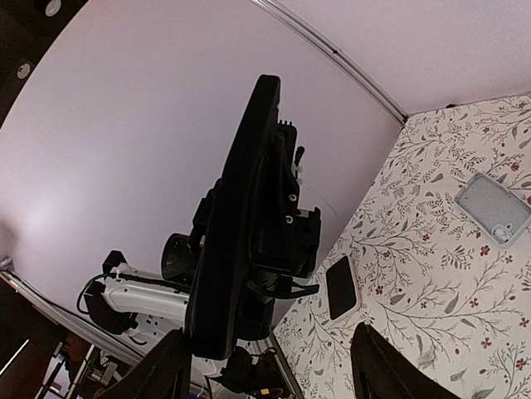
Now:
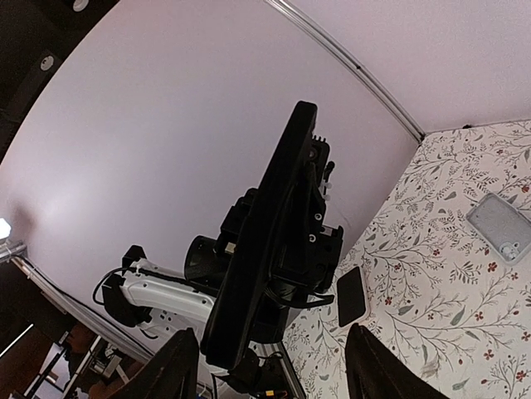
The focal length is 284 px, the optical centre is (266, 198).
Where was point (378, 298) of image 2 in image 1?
[369, 288]
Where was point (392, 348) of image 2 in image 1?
[386, 340]
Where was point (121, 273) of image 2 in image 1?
[102, 279]
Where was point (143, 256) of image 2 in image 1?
[122, 261]
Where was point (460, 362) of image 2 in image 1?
[457, 351]
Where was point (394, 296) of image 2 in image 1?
[385, 285]
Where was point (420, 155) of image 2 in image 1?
[403, 137]
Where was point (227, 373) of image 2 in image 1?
[220, 374]
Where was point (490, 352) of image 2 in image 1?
[488, 340]
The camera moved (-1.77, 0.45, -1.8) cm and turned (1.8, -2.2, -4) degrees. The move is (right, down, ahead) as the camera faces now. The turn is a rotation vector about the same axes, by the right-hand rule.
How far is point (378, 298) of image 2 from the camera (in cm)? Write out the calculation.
Same point in image 1: (369, 288)
Lens distortion: too large to triangulate
Depth by eye ≈ 50.0 cm
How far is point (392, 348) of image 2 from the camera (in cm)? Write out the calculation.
Same point in image 1: (386, 340)
Lens distortion: too large to triangulate
Depth by eye ≈ 38.8 cm
